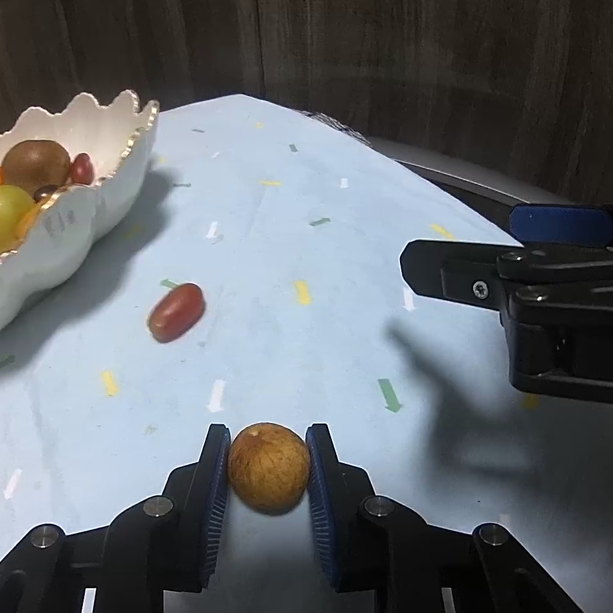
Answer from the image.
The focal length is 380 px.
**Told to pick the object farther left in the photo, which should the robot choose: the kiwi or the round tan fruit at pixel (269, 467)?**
the kiwi

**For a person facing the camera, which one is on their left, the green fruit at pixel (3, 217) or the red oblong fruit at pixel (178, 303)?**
the red oblong fruit

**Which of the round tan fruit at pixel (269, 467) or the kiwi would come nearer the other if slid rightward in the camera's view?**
the kiwi

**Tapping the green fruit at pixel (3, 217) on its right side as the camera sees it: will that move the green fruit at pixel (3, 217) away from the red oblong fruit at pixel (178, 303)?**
yes

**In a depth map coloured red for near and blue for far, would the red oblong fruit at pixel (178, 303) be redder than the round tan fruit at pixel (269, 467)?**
no

